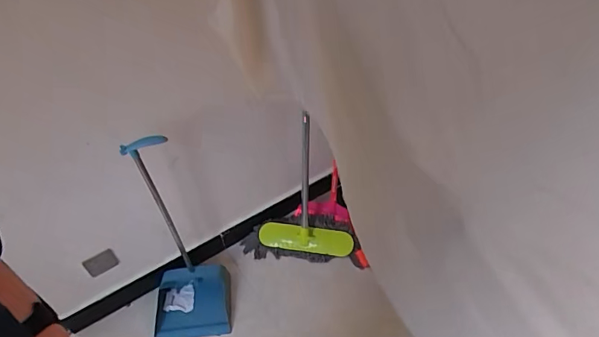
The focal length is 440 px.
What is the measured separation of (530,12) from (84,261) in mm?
1257

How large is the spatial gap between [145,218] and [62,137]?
0.307m

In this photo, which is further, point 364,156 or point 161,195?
point 161,195

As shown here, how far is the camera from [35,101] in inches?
39.39

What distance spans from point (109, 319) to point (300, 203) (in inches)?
28.28

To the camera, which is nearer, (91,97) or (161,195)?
(91,97)

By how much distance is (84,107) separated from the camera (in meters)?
0.989

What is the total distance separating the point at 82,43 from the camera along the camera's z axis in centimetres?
85.6

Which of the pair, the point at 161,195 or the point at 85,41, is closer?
the point at 85,41

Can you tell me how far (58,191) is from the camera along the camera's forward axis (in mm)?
1172

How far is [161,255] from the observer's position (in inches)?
53.14

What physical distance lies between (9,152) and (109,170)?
23.2 cm

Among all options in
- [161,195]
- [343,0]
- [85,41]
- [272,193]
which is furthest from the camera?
[272,193]

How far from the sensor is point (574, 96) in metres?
0.430

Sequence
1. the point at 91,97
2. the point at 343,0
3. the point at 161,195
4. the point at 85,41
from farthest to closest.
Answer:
the point at 161,195 → the point at 91,97 → the point at 85,41 → the point at 343,0

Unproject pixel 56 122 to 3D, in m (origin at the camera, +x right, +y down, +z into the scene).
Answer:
(-0.558, -0.105, 1.035)

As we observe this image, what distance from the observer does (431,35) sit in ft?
1.970

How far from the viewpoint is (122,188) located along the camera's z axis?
1.166 metres

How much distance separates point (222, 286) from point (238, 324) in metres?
0.134

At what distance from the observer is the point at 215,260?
154.7cm

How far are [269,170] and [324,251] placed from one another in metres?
0.342

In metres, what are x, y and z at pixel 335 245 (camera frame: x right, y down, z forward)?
(0.124, 0.266, 1.513)

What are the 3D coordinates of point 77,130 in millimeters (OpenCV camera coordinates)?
(-514, -88, 1041)
